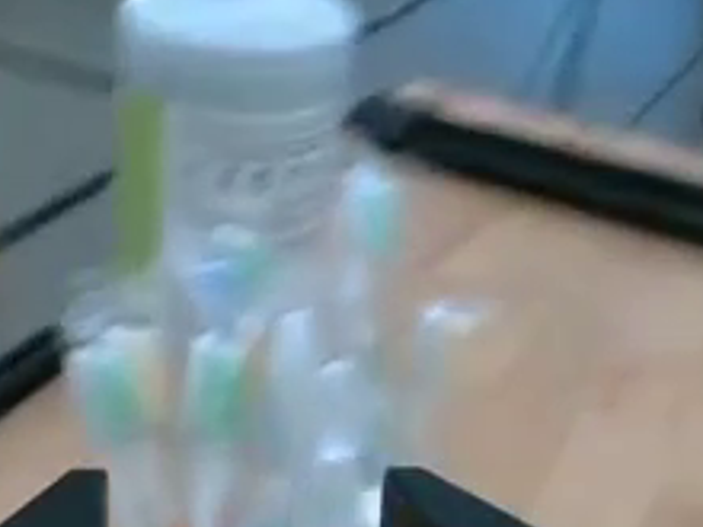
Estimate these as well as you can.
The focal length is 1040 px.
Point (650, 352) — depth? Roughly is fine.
66 cm.
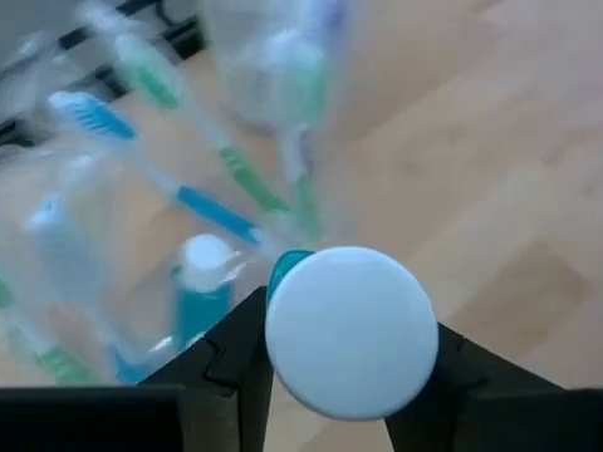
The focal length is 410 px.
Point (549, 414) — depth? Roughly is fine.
4 cm.
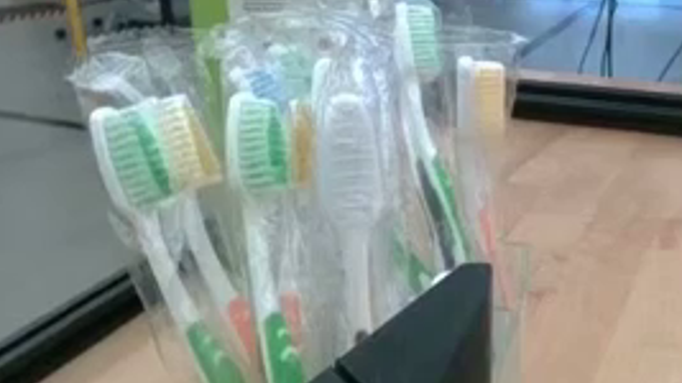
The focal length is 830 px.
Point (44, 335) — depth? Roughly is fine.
46 cm.
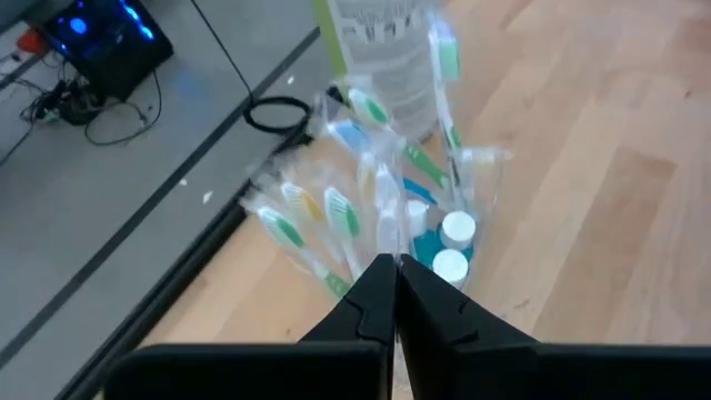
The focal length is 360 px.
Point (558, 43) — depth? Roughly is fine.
44 cm.
